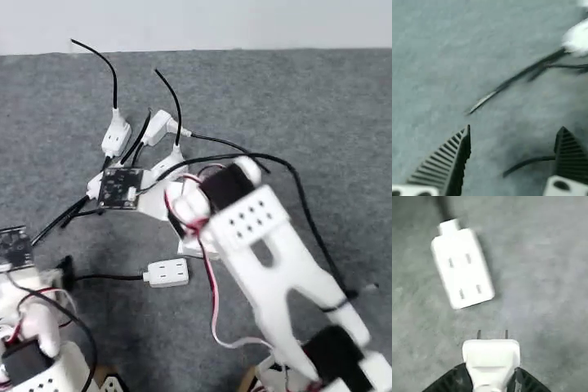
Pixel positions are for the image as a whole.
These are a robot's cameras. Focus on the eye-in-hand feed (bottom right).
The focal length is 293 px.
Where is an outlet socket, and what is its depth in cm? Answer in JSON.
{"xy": [463, 276], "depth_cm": 21.4}
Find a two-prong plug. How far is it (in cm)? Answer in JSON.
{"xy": [491, 356], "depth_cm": 12.7}
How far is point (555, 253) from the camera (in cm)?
23.8
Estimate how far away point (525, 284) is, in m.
0.242
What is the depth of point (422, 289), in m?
0.223
